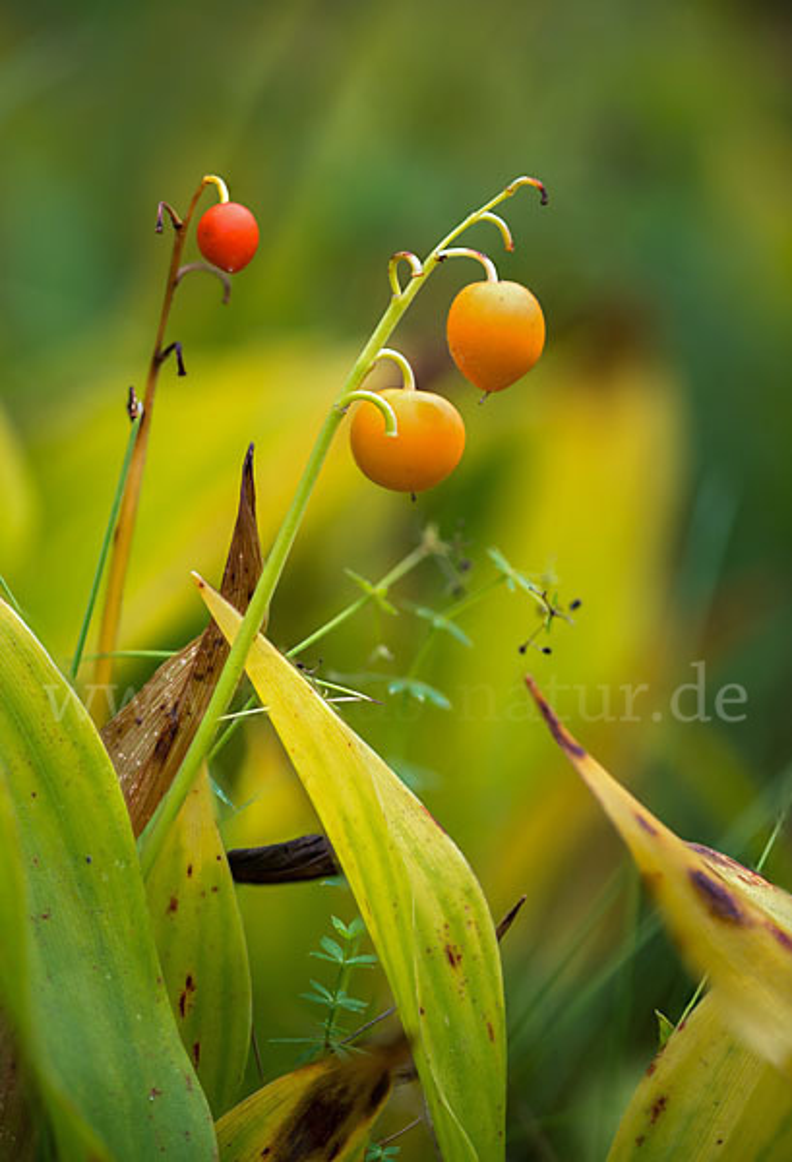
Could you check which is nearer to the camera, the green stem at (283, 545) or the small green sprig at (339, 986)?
Closer: the green stem
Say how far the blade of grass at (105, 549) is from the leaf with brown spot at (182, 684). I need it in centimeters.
About 2.4 centimetres, straight-line.
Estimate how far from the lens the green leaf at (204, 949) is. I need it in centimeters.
19.9 centimetres.
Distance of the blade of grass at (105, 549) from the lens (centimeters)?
About 21.2 centimetres.
